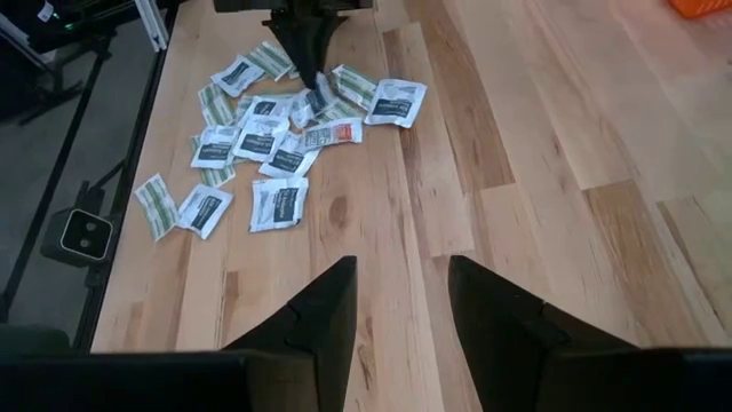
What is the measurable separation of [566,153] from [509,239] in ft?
0.29

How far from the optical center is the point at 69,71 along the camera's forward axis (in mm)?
2359

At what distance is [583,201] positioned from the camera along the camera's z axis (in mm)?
280

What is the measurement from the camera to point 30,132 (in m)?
2.17

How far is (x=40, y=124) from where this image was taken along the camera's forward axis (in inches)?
85.52

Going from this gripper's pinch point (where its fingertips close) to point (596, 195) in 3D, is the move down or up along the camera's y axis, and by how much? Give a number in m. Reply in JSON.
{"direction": "up", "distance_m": 0.026}

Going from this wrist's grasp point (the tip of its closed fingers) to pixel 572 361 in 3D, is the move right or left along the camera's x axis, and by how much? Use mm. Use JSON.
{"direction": "right", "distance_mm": 17}

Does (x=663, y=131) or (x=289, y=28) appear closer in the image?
(x=663, y=131)

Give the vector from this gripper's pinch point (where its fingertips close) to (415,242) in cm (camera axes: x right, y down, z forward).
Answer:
(2.4, 1.2, 19.3)

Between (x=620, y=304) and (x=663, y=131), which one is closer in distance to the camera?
(x=620, y=304)

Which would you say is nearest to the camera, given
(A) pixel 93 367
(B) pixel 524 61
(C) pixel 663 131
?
(A) pixel 93 367

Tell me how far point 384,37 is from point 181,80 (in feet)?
0.92

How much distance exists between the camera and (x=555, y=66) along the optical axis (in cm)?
34.3

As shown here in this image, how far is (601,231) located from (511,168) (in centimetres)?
8.2

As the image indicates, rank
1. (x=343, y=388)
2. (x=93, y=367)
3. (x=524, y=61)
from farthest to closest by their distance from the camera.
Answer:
(x=524, y=61) → (x=343, y=388) → (x=93, y=367)

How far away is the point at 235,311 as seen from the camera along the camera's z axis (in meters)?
0.32

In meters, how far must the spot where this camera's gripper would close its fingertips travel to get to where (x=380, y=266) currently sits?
0.20

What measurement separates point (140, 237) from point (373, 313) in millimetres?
267

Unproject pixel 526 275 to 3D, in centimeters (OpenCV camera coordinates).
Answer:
(11.2, 5.1, 26.8)

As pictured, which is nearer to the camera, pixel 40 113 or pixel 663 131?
pixel 663 131

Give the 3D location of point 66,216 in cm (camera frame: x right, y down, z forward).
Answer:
(-29.0, 1.2, 34.5)

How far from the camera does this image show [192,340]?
315 mm

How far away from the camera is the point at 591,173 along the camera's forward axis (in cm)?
28.8

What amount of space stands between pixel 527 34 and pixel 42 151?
2611mm

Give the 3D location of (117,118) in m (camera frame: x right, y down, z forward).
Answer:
(-0.342, -0.115, 0.490)

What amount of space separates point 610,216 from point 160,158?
1.503 feet

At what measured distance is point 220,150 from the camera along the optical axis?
406mm
